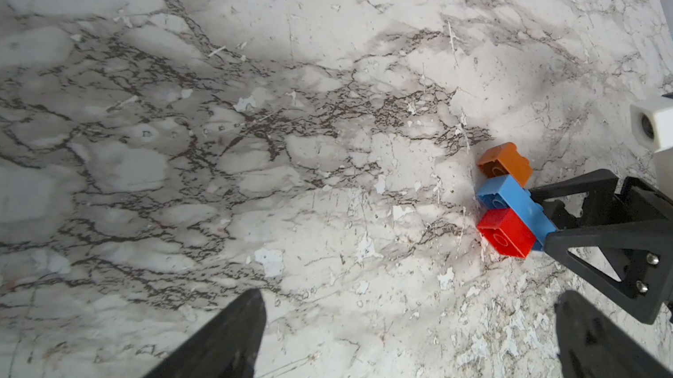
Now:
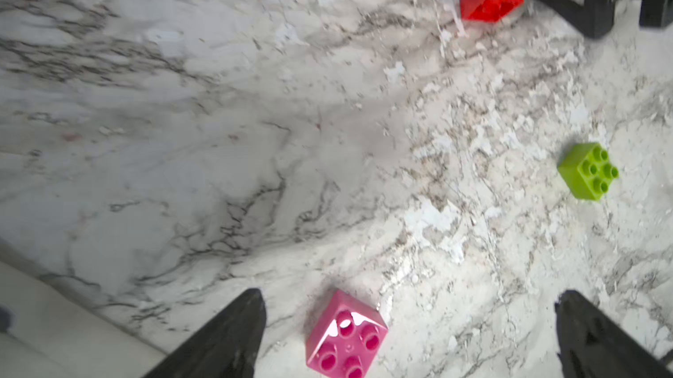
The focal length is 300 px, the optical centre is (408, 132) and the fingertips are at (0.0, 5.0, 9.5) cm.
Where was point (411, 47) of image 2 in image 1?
[460, 253]
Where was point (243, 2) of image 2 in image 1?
[336, 219]
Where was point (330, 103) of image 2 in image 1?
[394, 314]
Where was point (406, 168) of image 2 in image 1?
out of view
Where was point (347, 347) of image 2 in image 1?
out of view
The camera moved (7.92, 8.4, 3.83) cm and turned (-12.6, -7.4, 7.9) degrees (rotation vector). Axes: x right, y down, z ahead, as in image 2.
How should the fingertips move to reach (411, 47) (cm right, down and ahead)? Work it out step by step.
Same point in image 1: (460, 253)
Lens distortion: small, but non-square pixels can throw off triangulation
Depth ~ 20.8 cm
Right of the camera ~ 0.3 cm
Down from the camera ~ -5.5 cm
From the fingertips = (right, down, depth) - fingertips = (0.3, -5.5, 20.8) - (0.0, 5.0, 9.5) = (0.3, -10.5, 11.3) cm
Between the fingers? no
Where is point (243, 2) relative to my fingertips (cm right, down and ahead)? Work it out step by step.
Same point in image 1: (336, 219)
Lens distortion: small, but non-square pixels can throw off triangulation
Depth ~ 17.3 cm
Right of the camera ~ -9.5 cm
Down from the camera ~ -7.0 cm
From the fingertips = (right, down, depth) - fingertips = (-9.5, -7.0, 17.3) - (0.0, 5.0, 9.5) = (-9.5, -12.0, 7.8) cm
Between the fingers? no
